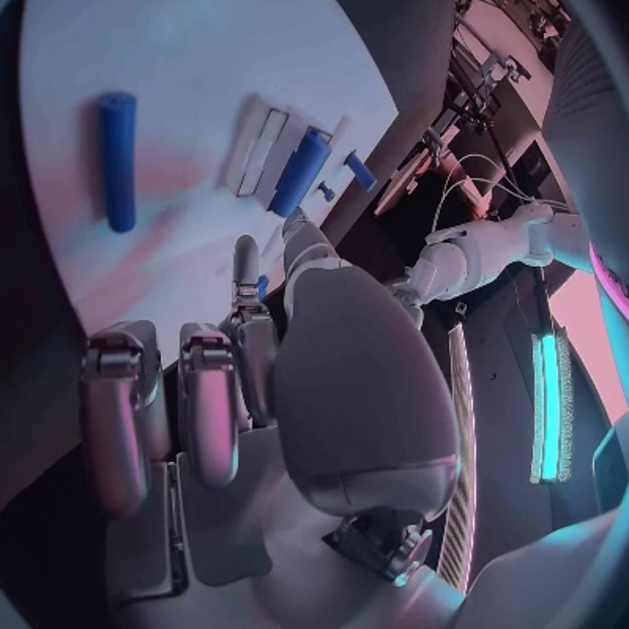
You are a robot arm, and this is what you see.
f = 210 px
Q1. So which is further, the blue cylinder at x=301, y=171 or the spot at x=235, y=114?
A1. The blue cylinder at x=301, y=171.

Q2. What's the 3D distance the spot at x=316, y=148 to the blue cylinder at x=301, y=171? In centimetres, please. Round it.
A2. Around 2 centimetres.

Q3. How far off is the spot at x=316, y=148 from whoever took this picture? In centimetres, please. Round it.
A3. Around 13 centimetres.

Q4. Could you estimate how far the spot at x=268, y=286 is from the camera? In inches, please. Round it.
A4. Around 17 inches.

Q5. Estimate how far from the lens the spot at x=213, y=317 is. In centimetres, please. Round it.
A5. Around 30 centimetres.

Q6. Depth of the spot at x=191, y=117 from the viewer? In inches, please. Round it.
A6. Around 3 inches.

